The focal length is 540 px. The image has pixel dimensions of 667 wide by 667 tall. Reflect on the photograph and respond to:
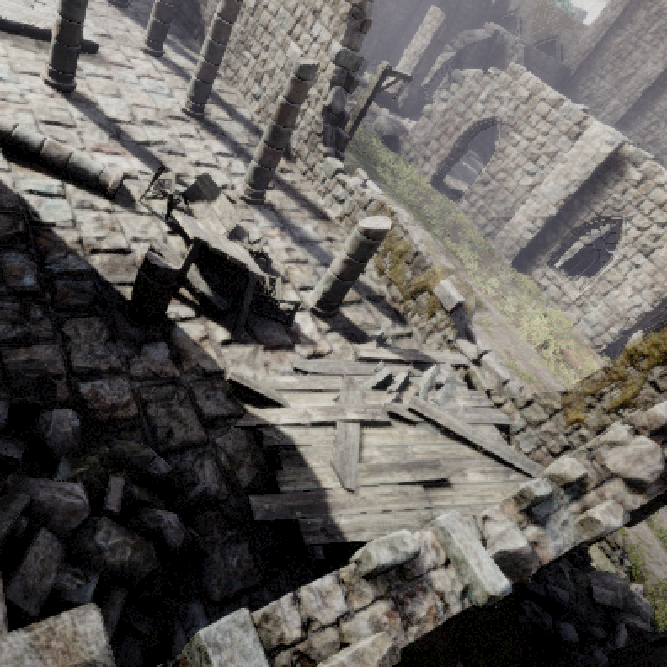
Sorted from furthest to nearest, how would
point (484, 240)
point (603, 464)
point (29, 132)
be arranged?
point (484, 240) > point (29, 132) > point (603, 464)

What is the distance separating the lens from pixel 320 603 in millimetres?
4347

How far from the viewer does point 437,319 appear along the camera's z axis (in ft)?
39.2

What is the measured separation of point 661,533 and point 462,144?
1758 cm

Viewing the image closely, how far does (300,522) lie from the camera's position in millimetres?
6773

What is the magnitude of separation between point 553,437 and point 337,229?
274 inches

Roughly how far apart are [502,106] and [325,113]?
12.4 metres

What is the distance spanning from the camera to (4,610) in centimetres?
361

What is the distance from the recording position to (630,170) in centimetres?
2051

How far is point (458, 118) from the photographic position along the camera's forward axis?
2514 cm

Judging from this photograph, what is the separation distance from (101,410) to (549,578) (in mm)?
9230

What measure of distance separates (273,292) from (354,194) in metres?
4.70

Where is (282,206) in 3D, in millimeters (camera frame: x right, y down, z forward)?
(-1318, -3127, 13266)

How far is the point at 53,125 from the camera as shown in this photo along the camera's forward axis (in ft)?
35.1

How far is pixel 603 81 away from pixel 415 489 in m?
41.4

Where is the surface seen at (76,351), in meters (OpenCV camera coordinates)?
(-3.61, 0.25, 7.20)

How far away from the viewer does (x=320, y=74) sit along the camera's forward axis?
46.7ft

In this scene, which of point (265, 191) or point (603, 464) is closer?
point (603, 464)

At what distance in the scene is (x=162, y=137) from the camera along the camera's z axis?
41.7 feet

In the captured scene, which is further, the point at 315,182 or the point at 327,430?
the point at 315,182

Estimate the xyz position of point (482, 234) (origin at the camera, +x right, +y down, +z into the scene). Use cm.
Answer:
(645, -434, 2473)

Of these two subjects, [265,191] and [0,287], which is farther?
[265,191]

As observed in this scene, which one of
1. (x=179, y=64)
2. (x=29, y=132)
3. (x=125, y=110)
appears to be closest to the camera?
(x=29, y=132)
